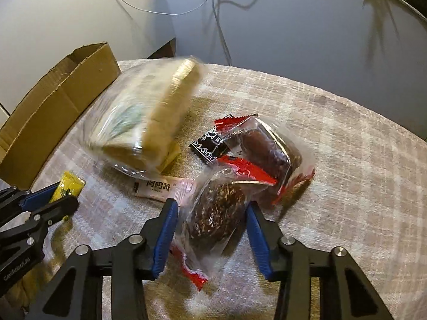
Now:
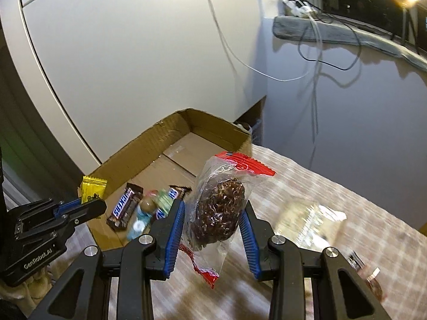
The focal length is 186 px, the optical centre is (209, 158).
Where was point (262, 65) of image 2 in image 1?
[163, 10]
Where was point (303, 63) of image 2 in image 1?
out of view
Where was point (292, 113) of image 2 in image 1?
[203, 48]
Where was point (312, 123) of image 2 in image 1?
[224, 52]
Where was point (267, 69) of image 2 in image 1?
[170, 13]
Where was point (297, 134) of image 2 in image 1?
hidden
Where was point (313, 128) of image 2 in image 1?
[226, 56]
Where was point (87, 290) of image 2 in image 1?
on the gripper
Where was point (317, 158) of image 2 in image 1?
hidden
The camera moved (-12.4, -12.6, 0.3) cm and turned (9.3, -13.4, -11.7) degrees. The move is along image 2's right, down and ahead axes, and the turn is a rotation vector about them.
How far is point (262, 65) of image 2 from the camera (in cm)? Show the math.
Match in image 1: (163, 10)
Lens distortion: too large to triangulate
Depth by eye ≈ 59.0 cm
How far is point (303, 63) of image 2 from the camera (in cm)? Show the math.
Match in image 1: out of view, so can't triangulate
Depth by eye ≈ 49.3 cm
